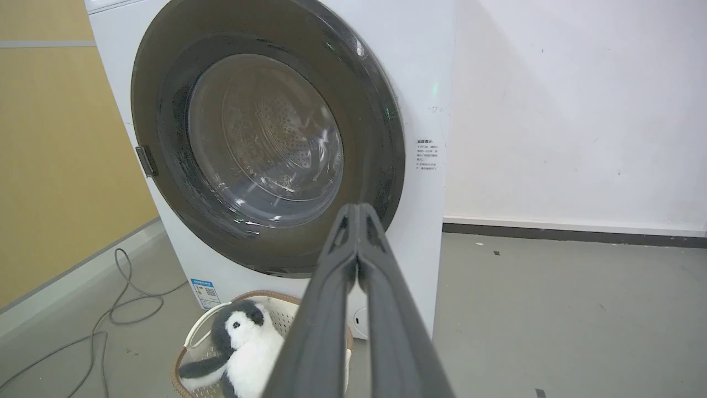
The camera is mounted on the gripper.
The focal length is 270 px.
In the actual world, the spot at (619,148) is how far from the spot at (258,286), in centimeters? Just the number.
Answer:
107.1
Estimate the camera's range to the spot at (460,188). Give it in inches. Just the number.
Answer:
36.5
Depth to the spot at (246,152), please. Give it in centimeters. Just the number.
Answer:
52.6
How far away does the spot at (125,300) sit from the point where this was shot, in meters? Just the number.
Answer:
0.836
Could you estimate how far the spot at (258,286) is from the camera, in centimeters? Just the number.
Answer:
62.4
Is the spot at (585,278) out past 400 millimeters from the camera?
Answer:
Yes.
